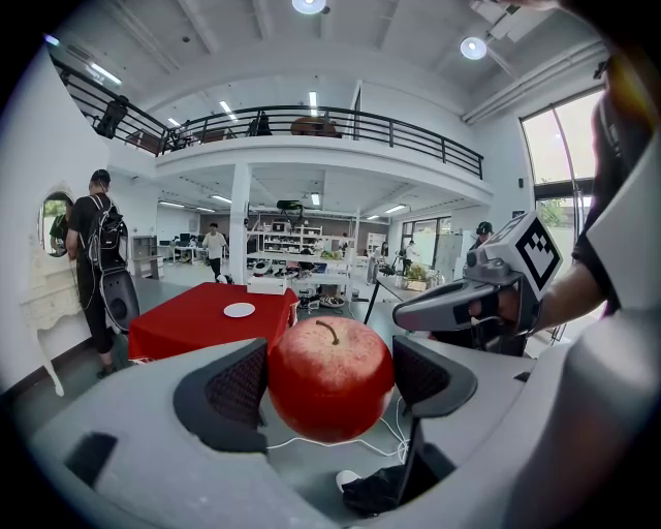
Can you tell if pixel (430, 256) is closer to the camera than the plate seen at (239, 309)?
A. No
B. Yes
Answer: A.
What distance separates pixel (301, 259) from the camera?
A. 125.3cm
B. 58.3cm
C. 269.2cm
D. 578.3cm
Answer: C.
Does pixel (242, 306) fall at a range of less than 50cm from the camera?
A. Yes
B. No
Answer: B.
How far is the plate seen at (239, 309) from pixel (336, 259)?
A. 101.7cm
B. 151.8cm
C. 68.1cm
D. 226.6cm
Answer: D.
